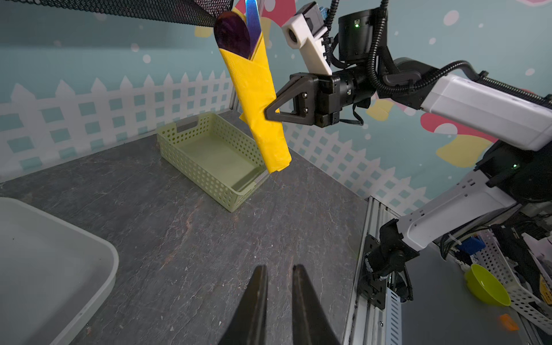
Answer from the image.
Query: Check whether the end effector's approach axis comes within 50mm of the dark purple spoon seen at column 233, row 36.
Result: No.
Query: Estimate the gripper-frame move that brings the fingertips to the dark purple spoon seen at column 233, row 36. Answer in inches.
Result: left 2.0, then up 4.5, then forward 8.2
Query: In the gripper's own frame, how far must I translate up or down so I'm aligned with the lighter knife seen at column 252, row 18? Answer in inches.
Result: up 5.2
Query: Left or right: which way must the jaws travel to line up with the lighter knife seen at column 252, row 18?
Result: left
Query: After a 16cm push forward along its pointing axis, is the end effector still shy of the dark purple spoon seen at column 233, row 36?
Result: Yes.
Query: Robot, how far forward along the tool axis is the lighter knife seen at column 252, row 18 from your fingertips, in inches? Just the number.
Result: 8.4
